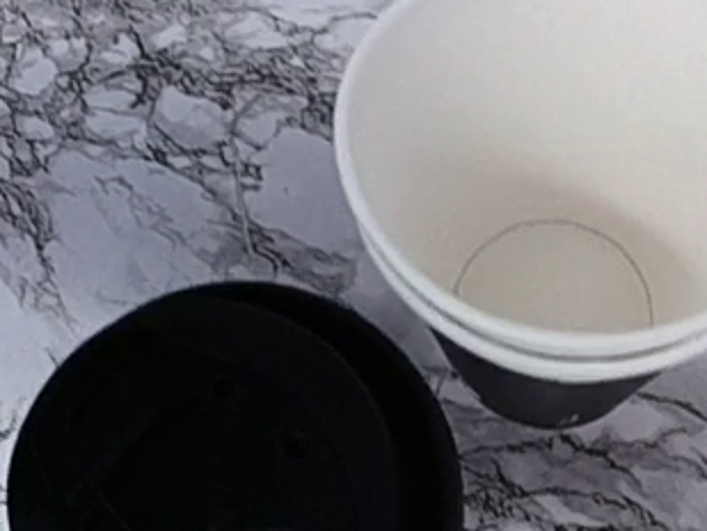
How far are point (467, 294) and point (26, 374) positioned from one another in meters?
0.17

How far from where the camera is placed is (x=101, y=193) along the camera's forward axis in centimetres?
30.7

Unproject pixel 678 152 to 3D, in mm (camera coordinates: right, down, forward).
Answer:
(76, -27, 174)

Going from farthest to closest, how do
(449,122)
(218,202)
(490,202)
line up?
(218,202), (490,202), (449,122)

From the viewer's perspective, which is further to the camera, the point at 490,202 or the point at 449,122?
the point at 490,202

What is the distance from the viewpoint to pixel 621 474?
0.23m

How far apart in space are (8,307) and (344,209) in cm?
13.9

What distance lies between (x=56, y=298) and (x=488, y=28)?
20.2cm

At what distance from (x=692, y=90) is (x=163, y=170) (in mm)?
209

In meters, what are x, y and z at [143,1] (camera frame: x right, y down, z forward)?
(-0.096, -0.125, 0.347)

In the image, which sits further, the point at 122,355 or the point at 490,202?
the point at 490,202

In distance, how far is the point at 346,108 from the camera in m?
0.15

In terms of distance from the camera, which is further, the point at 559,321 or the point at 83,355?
the point at 559,321

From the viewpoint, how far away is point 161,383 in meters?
0.13

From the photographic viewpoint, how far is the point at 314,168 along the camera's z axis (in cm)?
29.2

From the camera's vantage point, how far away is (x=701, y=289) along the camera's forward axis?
177mm

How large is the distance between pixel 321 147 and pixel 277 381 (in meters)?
0.18

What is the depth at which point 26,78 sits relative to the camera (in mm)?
343

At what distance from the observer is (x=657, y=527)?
8.67 inches

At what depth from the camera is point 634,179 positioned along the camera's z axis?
0.657 ft

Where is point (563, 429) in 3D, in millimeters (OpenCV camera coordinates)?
(66, 50, 236)

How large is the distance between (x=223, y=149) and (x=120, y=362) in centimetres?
17.7

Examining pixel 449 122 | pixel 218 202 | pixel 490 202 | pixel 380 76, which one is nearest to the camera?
pixel 380 76
